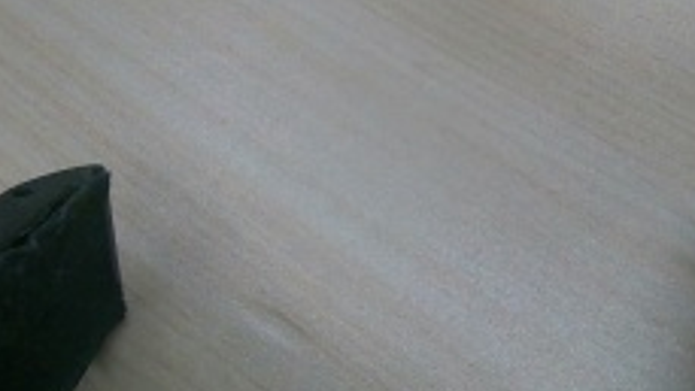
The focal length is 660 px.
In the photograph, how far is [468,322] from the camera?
99 mm

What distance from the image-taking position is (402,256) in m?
0.104

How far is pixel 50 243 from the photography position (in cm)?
7.1

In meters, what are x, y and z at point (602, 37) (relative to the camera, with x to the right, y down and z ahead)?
(0.047, -0.029, 0.117)

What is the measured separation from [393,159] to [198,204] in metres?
0.032

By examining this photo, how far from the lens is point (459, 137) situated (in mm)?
111

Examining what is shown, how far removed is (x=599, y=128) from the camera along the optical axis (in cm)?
11.0

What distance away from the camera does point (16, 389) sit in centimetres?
6.8

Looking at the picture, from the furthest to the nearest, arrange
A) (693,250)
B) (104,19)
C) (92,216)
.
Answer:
(104,19)
(693,250)
(92,216)

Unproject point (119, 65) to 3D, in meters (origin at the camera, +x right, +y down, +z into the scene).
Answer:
(-0.041, -0.024, 0.119)

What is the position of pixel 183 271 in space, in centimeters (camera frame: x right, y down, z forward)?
(-2.5, 1.1, 10.4)

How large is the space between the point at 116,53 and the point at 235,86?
2.3 centimetres

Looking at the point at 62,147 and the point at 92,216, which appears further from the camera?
the point at 62,147

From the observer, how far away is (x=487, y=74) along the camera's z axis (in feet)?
0.378

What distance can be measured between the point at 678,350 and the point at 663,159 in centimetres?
3.1

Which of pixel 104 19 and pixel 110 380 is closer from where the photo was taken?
pixel 110 380

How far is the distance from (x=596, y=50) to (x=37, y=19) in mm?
104

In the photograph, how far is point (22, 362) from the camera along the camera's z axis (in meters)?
0.069

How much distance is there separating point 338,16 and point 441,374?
66 mm

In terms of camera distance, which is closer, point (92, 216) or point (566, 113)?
point (92, 216)

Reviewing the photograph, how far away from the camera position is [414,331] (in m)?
0.099

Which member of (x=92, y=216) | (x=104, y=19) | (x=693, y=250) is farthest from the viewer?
(x=104, y=19)

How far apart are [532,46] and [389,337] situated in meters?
0.058
